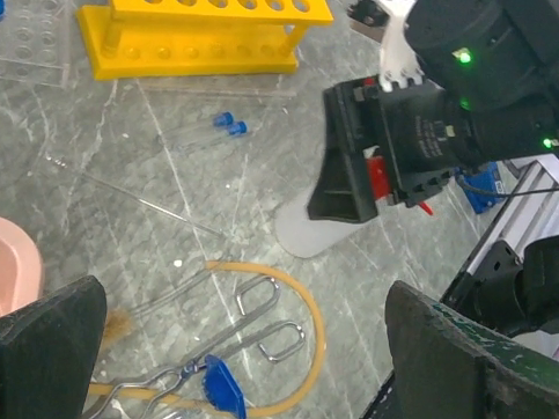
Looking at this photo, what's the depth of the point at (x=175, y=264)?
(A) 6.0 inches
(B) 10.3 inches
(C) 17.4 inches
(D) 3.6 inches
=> C
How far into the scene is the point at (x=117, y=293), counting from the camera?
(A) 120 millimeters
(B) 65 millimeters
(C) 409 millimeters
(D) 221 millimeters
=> C
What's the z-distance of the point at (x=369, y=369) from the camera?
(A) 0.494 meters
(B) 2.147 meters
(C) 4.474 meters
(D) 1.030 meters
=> A
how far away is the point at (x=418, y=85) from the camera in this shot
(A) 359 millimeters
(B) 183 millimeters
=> A
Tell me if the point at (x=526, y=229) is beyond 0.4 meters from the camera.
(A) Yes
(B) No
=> A
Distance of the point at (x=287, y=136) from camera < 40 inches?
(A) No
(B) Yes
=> B
